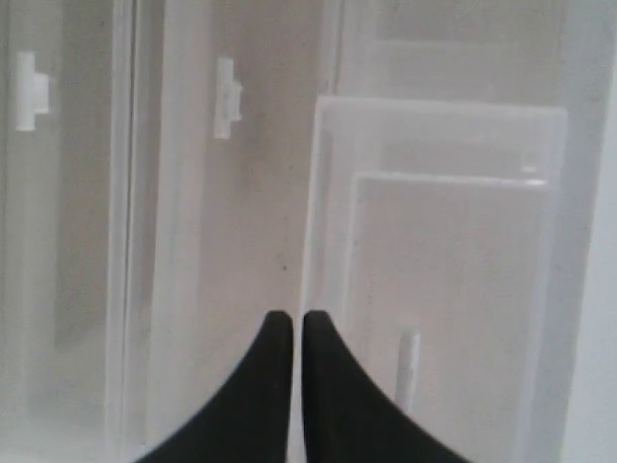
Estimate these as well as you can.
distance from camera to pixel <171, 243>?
Its depth is about 20.6 cm.
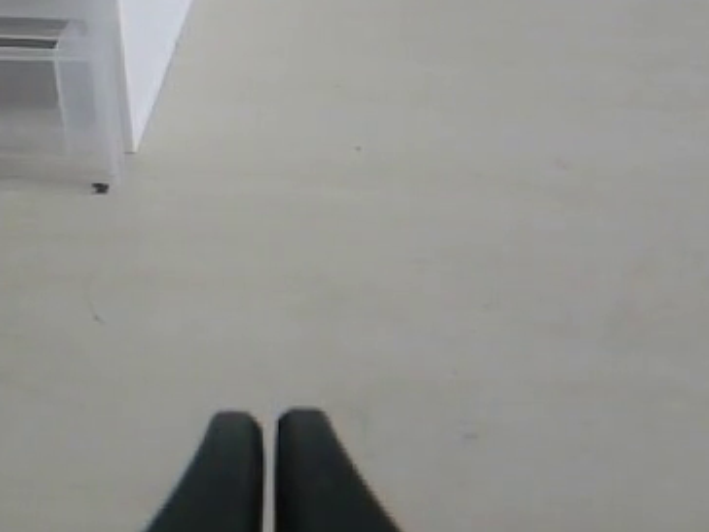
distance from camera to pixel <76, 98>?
Its depth is about 44.2 cm.
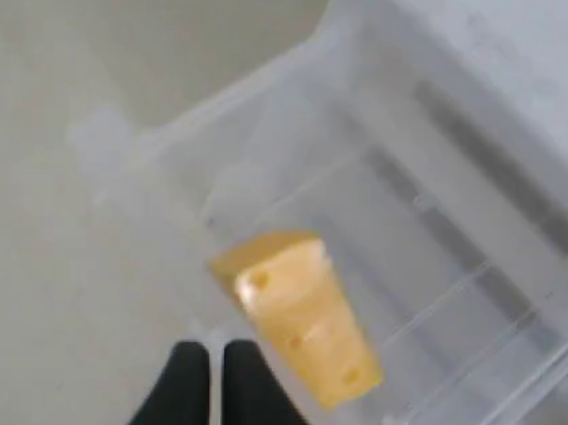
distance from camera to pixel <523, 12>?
Its depth is about 23.1 cm.
